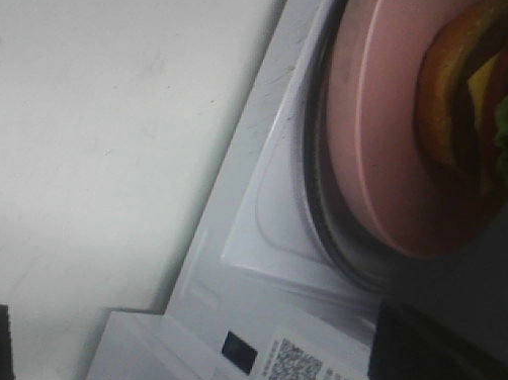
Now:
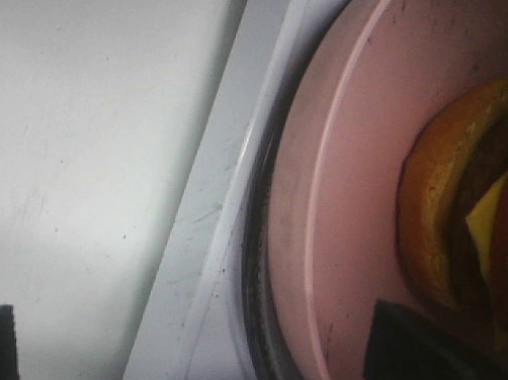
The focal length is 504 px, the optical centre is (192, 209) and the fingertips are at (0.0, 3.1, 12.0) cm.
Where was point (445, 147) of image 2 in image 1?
[457, 36]
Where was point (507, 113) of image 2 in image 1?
[506, 15]
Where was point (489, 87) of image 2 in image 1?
out of view
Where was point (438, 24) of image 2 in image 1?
out of view
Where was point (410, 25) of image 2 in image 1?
out of view
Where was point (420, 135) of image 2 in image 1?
[438, 34]
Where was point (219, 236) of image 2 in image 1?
[290, 90]
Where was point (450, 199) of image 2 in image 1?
[458, 75]
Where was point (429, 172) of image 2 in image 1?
[444, 55]
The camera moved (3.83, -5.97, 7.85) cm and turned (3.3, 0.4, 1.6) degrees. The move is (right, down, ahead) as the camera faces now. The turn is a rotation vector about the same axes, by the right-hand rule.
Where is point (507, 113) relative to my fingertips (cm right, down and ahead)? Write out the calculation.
Same point in image 1: (506, 15)
Lens distortion: small
Without the rotation = (506, 15) rotated by (-3.3, -0.4, -1.6) degrees = (490, 40)
Parallax in y = 40 − 113 = -73 px
Pixels from centre = 40 − 209 = -169 px
Depth = (focal length × move down − pixels from centre × move ahead) ÷ parallax = (504 × (-5.97) − (-169) × 7.85) ÷ (-73) = (-3008.88 − (-1326.65)) ÷ (-73) = -1682.23 ÷ (-73) = 23.0 cm
Right of the camera ≈ 14.2 cm
Down from the camera ≈ -4.3 cm
From the fingertips = (right, down, depth) − fingertips = (14.2, -4.3, 23.0) − (0.0, 3.1, 12.0) = (14.2, -7.4, 11.0) cm
If I closed now, would that point be between the fingertips? no
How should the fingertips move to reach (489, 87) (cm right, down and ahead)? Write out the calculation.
Same point in image 1: out of view, so can't triangulate
Estimated depth ≈ 23.9 cm
Right of the camera ≈ 13.9 cm
Down from the camera ≈ -5.7 cm
From the fingertips = (right, down, depth) − fingertips = (13.9, -5.7, 23.9) − (0.0, 3.1, 12.0) = (13.9, -8.8, 11.9) cm
If I closed now, would that point be between the fingertips? no
